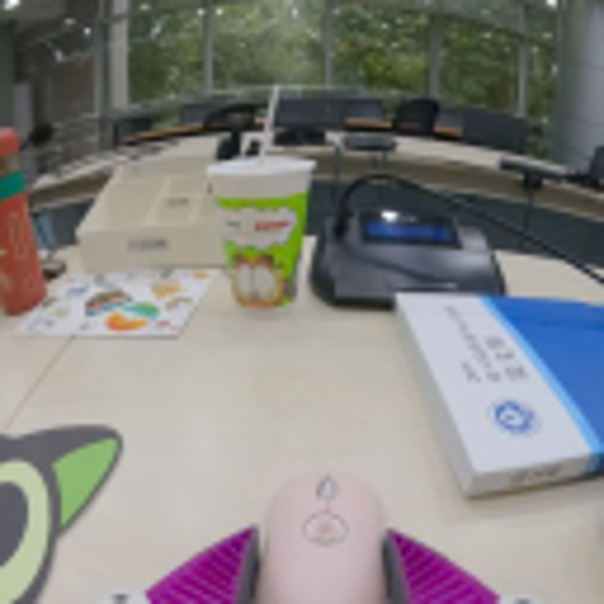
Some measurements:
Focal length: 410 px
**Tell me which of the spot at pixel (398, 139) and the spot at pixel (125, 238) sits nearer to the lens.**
The spot at pixel (125, 238)

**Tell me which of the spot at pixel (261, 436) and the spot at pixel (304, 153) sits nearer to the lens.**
The spot at pixel (261, 436)

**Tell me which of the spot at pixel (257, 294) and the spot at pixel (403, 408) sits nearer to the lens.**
The spot at pixel (403, 408)

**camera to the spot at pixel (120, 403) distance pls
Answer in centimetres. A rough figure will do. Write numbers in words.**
Twenty-eight centimetres

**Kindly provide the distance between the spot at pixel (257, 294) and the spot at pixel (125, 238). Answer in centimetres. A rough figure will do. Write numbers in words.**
Twenty-two centimetres

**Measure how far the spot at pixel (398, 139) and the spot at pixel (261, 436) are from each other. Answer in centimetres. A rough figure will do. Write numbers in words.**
One hundred ninety-seven centimetres

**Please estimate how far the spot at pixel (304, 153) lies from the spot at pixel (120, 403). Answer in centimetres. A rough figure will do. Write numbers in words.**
One hundred twenty-eight centimetres

